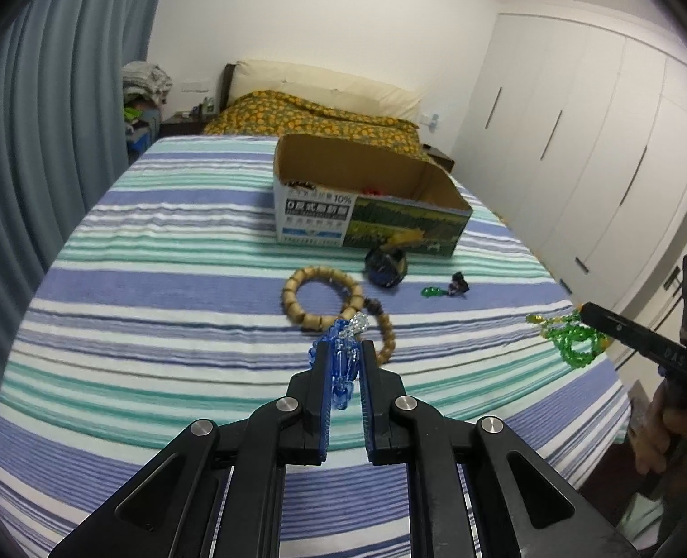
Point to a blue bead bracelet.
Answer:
(343, 364)

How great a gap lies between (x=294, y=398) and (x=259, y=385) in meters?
0.15

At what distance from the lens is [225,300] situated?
0.26 m

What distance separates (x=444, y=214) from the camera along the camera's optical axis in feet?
1.18

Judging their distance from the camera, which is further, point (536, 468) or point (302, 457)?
point (302, 457)

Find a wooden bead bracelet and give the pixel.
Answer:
[327,302]

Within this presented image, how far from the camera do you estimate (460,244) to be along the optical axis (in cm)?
46.2

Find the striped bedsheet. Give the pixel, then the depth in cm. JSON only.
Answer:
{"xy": [164, 296], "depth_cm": 24.1}

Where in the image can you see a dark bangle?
[384, 266]

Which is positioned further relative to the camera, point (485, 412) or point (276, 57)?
point (276, 57)

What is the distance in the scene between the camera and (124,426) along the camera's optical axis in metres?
0.14

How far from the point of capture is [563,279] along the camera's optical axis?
155.2 cm

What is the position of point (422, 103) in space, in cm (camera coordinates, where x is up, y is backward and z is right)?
(171.3, -226.7, 77.1)

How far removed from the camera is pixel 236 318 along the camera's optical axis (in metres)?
0.25

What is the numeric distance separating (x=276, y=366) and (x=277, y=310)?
0.06 metres

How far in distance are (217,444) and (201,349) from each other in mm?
177

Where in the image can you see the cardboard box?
[367, 191]

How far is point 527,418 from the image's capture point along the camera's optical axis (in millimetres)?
228

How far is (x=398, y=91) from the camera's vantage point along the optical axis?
6.761 ft

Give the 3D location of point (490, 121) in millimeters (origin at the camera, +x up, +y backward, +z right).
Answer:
(1514, -2100, 1412)

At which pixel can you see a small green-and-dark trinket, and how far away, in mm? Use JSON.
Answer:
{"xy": [445, 288], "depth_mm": 362}

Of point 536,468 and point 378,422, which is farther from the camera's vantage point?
point 378,422

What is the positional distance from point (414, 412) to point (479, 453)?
0.02 metres
